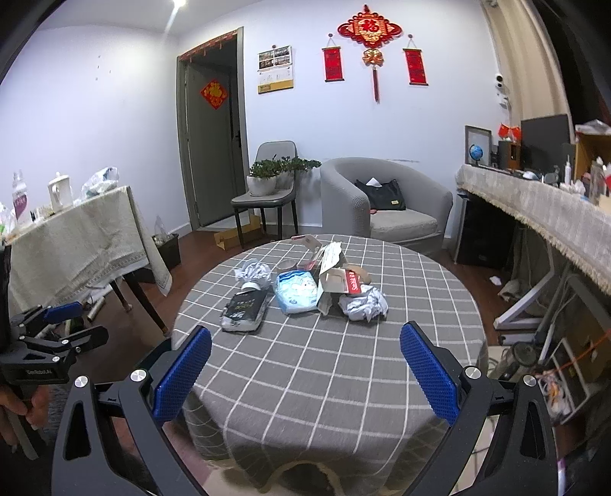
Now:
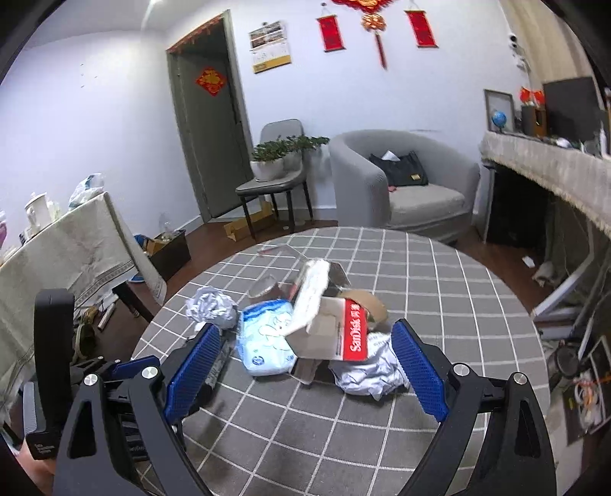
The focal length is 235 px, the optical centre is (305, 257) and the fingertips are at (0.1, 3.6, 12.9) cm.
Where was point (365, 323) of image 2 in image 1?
[358, 279]
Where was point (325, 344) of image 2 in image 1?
[337, 286]
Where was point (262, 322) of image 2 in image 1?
[292, 282]
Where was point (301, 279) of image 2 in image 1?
[318, 255]
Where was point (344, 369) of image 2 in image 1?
[348, 302]
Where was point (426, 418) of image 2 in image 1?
[399, 336]
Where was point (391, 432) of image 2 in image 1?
[378, 340]
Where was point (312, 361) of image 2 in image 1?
[329, 299]
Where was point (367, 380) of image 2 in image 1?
[362, 306]
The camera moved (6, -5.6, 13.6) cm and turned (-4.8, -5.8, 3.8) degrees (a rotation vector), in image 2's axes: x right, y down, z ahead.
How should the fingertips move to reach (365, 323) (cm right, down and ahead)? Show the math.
Same point in image 1: (358, 279)
Lens distortion: small
With the camera's turn undone = (358, 279) rotated by (4.8, 5.8, -3.8) degrees = (384, 255)
Disparity in y = 255 - 323 = -68 px
Pixels from centre = 255 - 257 = -2 px
Depth = (focal length * move down - pixels from centre * move ahead) / disparity = (235 * (-5.6) - (-2) * 13.6) / (-68) = (-1316 - (-27.2)) / (-68) = -1288.8 / (-68) = 19.0 cm
Right of the camera ≈ 5.1 cm
Down from the camera ≈ 5.6 cm
Offset = (right, down, depth) - fingertips = (5.1, 5.6, 19.0) - (0.1, 3.6, 12.9) = (5.0, 2.0, 6.1) cm
Would closing now pinch that exact spot? no
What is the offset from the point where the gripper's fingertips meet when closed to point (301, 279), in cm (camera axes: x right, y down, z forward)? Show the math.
Same point in image 1: (318, 255)
Lens distortion: small
With the camera's turn undone = (318, 255) rotated by (4.8, 5.8, -3.8) degrees = (341, 233)
Disparity in y = 233 - 279 = -46 px
Pixels from centre = 233 - 257 = -24 px
Depth = (focal length * move down - pixels from centre * move ahead) / disparity = (235 * (-5.6) - (-24) * 13.6) / (-46) = (-1316 - (-326.4)) / (-46) = -989.6 / (-46) = 21.5 cm
Right of the camera = (x - centre x) * depth / focal length = (301 - 305) * 21.5 / 235 = -0.4 cm
Down from the camera = (y - centre y) * depth / focal length = (279 - 257) * 21.5 / 235 = 2.0 cm
Offset = (right, down, depth) - fingertips = (-0.4, 2.0, 21.5) - (0.1, 3.6, 12.9) = (-0.5, -1.6, 8.6) cm
Would closing now pinch that exact spot? no
